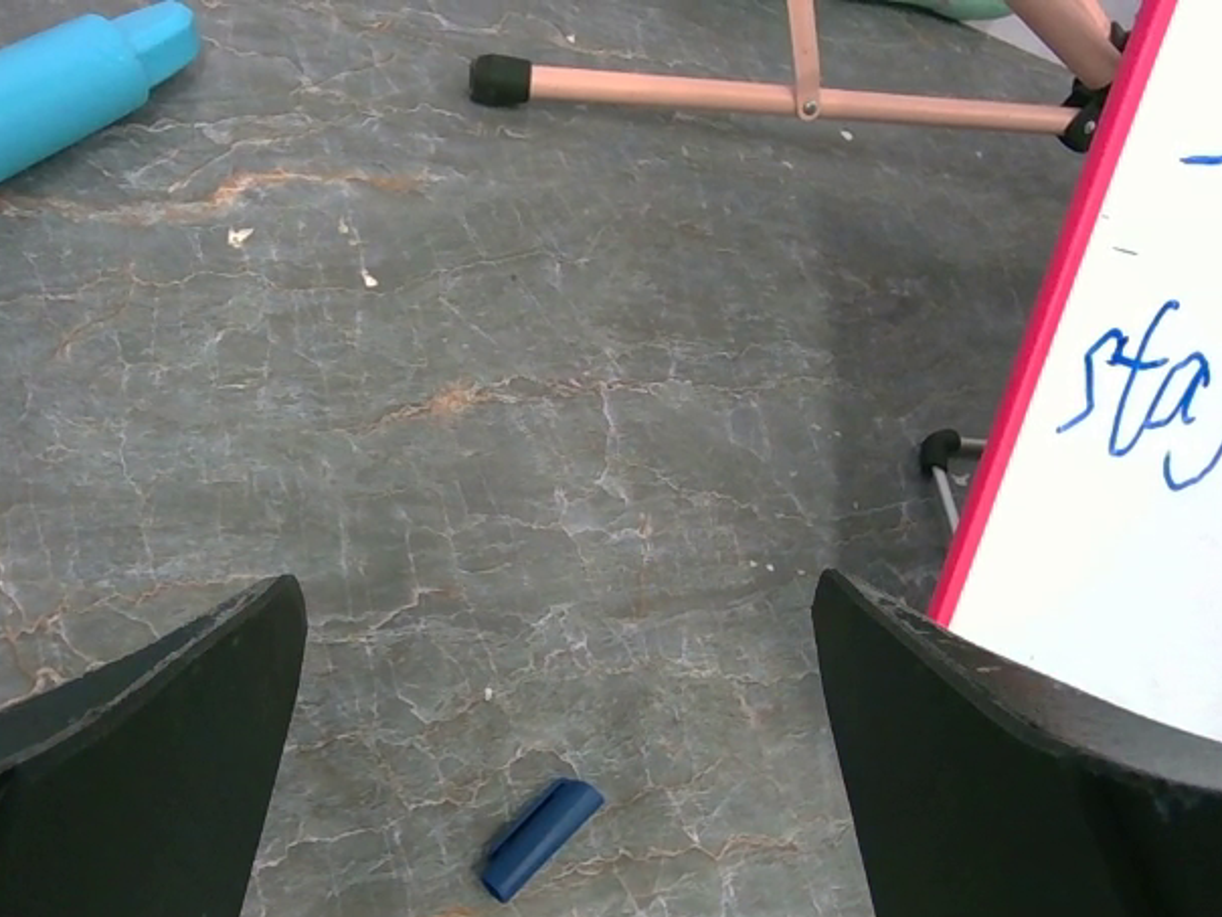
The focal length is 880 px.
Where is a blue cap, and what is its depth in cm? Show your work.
Location: (553, 818)
Opposite edges: (485, 885), (587, 784)
Span in the image = sqrt((587 - 485)^2 + (885 - 784)^2) = 144 px
True span ≈ 4.1 cm
Distance from the camera = focal length * true span / span in the image = 880 * 4.1 / 144 = 25.1 cm
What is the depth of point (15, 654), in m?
0.23
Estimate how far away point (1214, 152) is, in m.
0.23
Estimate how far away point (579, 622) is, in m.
0.30
